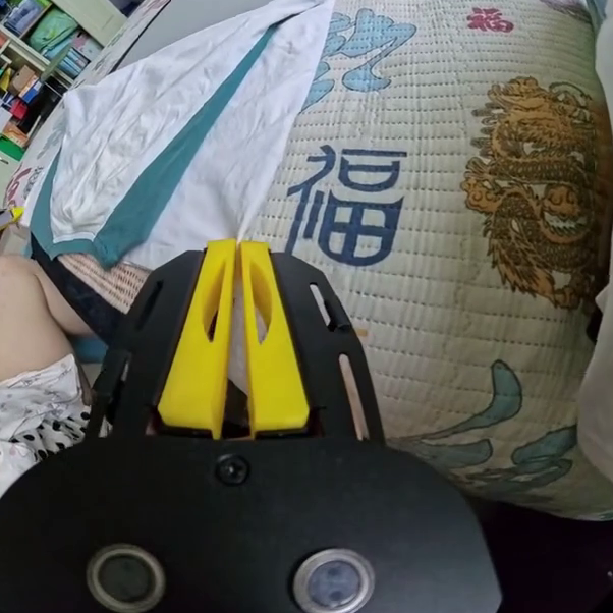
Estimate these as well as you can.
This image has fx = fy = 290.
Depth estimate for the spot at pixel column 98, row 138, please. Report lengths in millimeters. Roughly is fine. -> 503 mm.
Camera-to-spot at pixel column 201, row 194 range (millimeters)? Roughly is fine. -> 354 mm.
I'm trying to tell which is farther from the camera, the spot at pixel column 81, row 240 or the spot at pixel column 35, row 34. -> The spot at pixel column 35, row 34.
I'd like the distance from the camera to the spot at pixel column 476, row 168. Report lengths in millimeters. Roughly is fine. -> 271 mm.
